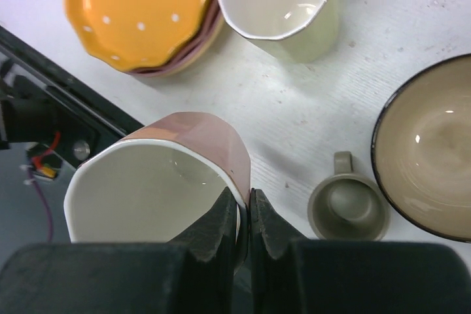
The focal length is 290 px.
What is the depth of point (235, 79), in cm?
32.2
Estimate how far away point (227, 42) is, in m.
0.321
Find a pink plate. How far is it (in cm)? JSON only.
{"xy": [189, 55], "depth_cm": 29.8}
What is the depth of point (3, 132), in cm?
34.3
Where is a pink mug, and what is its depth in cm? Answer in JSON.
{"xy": [203, 140], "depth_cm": 13.1}
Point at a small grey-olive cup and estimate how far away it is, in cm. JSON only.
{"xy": [350, 209], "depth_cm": 28.3}
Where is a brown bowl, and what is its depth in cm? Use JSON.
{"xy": [457, 144], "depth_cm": 23.9}
